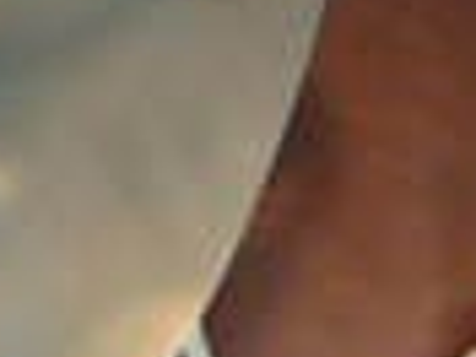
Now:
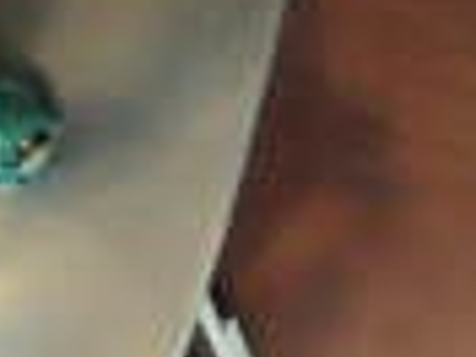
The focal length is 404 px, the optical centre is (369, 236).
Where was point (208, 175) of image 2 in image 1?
[233, 184]
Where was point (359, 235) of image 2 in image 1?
[316, 224]
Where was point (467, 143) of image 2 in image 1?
[426, 147]
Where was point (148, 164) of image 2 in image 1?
[190, 172]
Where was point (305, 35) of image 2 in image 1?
hidden
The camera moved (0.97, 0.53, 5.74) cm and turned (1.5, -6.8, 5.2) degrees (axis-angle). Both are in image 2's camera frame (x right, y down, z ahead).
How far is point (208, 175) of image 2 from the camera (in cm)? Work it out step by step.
Match in image 1: (233, 184)
Lens distortion: too large to triangulate
Depth ≈ 12.0 cm
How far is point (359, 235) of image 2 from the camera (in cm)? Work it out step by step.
Match in image 1: (316, 224)
Lens distortion: small
With the camera's turn undone = (316, 224) rotated by (-1.5, 6.8, -5.2) degrees = (364, 237)
Shift in x = 364 - 359 = 5 px, too small to triangulate
Depth ≈ 99.7 cm
